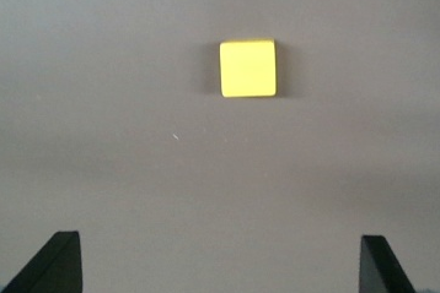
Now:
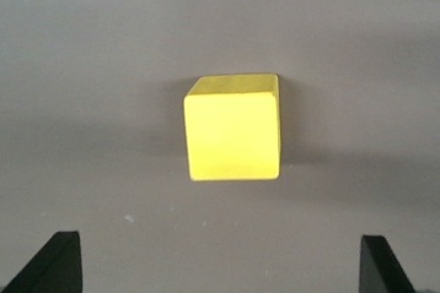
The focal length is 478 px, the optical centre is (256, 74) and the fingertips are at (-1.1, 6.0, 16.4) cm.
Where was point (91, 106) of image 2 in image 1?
[157, 59]
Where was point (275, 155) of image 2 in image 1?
[273, 82]
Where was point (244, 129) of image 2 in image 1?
[255, 65]
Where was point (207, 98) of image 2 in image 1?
[233, 44]
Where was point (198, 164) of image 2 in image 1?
[227, 88]
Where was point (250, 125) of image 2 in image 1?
[258, 62]
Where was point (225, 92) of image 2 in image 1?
[244, 43]
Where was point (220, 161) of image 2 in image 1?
[240, 86]
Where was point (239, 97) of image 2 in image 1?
[252, 44]
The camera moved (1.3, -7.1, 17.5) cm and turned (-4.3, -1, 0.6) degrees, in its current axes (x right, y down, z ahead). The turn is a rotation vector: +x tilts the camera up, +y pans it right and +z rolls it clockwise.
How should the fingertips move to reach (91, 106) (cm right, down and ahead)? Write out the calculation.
Same point in image 1: (157, 59)
Lens distortion: small
Corrected for the turn = (157, 59) rotated by (4.3, 1, -0.6) degrees = (165, 24)
Disparity in y = 24 − 106 = -82 px
Pixels from centre = 24 − 74 = -50 px
Depth = (focal length × move down − pixels from centre × move ahead) ÷ disparity = (478 × (-7.1) − (-50) × 17.5) ÷ (-82) = (-3393.8 − (-875)) ÷ (-82) = -2518.8 ÷ (-82) = 30.7 cm
Right of the camera = (x − centre x) × depth ÷ focal length = (91 − 256) × 30.7 ÷ 478 = -10.6 cm
Down from the camera = (y − centre y) × depth ÷ focal length = (106 − 74) × 30.7 ÷ 478 = 2.1 cm
Offset = (right, down, depth) − fingertips = (-10.6, 2.1, 30.7) − (-1.1, 6.0, 16.4) = (-9.5, -3.9, 14.3) cm
Is that point where the fingertips would close? no
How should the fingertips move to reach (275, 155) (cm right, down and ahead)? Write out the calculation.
Same point in image 1: (273, 82)
Lens distortion: small
Corrected for the turn = (273, 82) rotated by (4.3, 1, -0.6) degrees = (281, 46)
Disparity in y = 46 − 155 = -109 px
Pixels from centre = 46 − 74 = -28 px
Depth = (focal length × move down − pixels from centre × move ahead) ÷ disparity = (478 × (-7.1) − (-28) × 17.5) ÷ (-109) = (-3393.8 − (-490)) ÷ (-109) = -2903.8 ÷ (-109) = 26.6 cm
Right of the camera = (x − centre x) × depth ÷ focal length = (275 − 256) × 26.6 ÷ 478 = 1.1 cm
Down from the camera = (y − centre y) × depth ÷ focal length = (155 − 74) × 26.6 ÷ 478 = 4.5 cm
Offset = (right, down, depth) − fingertips = (1.1, 4.5, 26.6) − (-1.1, 6.0, 16.4) = (2.2, -1.5, 10.2) cm
Is that point where the fingertips would close? no
